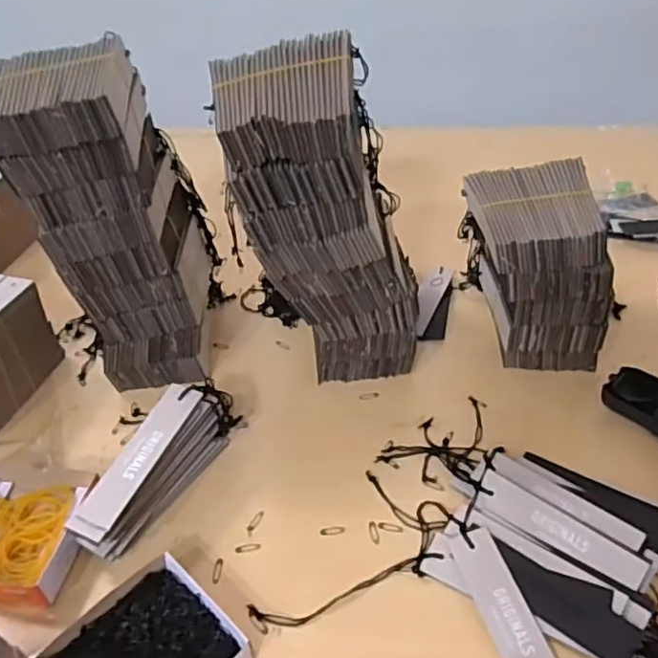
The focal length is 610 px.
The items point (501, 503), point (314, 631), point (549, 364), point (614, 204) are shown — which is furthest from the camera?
point (614, 204)

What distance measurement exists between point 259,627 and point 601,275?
0.386m

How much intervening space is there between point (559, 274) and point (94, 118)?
390 mm

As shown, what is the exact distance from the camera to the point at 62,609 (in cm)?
44.6

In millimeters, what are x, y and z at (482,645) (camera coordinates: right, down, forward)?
(100, 206, 402)

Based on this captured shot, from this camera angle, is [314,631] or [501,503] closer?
[314,631]

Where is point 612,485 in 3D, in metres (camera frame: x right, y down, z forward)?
(0.231, 0.127, 0.498)

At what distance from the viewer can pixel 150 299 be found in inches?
22.06

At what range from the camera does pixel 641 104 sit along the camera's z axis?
168.5 cm

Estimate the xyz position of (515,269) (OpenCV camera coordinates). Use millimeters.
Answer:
(159, -51, 519)

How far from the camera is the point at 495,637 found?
403 millimetres

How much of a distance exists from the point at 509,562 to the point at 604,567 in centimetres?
6.6

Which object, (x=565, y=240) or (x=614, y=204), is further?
(x=614, y=204)

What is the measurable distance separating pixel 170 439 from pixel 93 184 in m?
0.209

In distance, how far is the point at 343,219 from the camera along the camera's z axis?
465 millimetres

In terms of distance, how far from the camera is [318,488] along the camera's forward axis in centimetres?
51.6

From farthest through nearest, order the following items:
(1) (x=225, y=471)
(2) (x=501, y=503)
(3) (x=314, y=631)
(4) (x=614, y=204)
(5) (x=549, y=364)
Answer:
(4) (x=614, y=204) > (5) (x=549, y=364) > (1) (x=225, y=471) > (2) (x=501, y=503) > (3) (x=314, y=631)

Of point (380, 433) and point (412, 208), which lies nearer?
point (380, 433)

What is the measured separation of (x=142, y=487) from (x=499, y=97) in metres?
1.911

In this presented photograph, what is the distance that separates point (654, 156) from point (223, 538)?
35.53 inches

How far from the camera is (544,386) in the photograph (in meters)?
0.596

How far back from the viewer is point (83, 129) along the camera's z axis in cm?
44.9

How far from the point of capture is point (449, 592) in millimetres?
431
